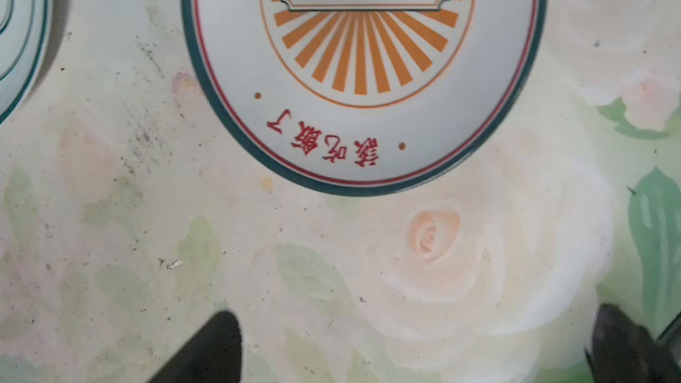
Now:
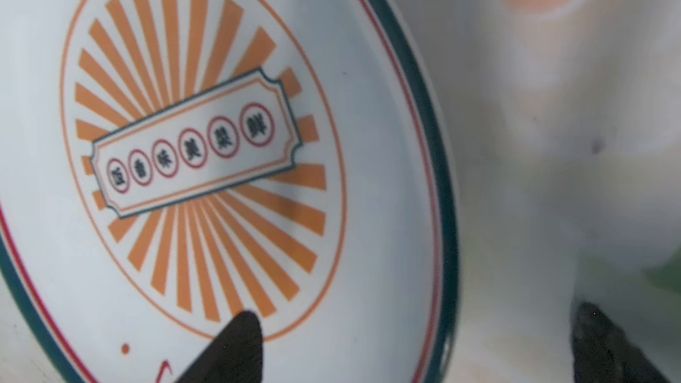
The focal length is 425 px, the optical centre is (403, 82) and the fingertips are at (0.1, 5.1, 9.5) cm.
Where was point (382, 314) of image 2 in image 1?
[463, 101]
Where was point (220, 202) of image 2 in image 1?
[378, 18]
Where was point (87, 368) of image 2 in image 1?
[229, 103]
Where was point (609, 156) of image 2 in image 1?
[599, 50]
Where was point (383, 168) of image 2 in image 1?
[493, 25]
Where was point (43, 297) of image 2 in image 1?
[208, 49]
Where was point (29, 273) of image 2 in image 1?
[203, 30]
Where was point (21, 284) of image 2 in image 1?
[194, 37]
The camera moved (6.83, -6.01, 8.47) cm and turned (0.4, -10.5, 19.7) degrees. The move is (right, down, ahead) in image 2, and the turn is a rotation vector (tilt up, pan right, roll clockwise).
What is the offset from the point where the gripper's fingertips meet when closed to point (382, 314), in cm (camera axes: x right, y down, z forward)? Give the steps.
Match in image 1: (463, 101)
Lens distortion: small
Corrected for the turn = (463, 101) rotated by (-0.4, 10.5, -19.7) degrees = (548, 69)
Shift in y = 69 - 314 = -245 px
Pixels from centre = 69 - 82 = -13 px
Depth = (focal length · move down - pixels from centre · move ahead) / shift = (425 · (-6.01) - (-13) · 8.47) / (-245) = (-2554.25 - (-110.11)) / (-245) = -2444.14 / (-245) = 10.0 cm
Right of the camera ≈ -0.5 cm
Down from the camera ≈ 5.1 cm
Offset = (right, down, depth) - fingertips = (-0.5, 5.1, 10.0) - (0.1, 5.1, 9.5) = (-0.6, 0.0, 0.5) cm
Would closing now pinch that exact spot? yes
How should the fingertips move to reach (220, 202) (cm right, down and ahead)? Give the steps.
Match in image 1: (378, 18)
Lens distortion: small
Corrected for the turn = (378, 18) rotated by (-0.4, 10.5, -19.7) degrees = (435, 20)
Shift in x = 435 - 220 = 215 px
Pixels from centre = 435 - 403 = 32 px
Depth = (focal length · move right - pixels from centre · move ahead) / shift = (425 · 6.83 - 32 · 8.47) / 215 = (2902.75 - 271.04) / 215 = 2631.71 / 215 = 12.2 cm
Right of the camera ≈ -5.3 cm
Down from the camera ≈ 3.2 cm
Offset = (right, down, depth) - fingertips = (-5.3, 3.2, 12.2) - (0.1, 5.1, 9.5) = (-5.4, -1.9, 2.7) cm
Would closing now pinch that exact spot? no
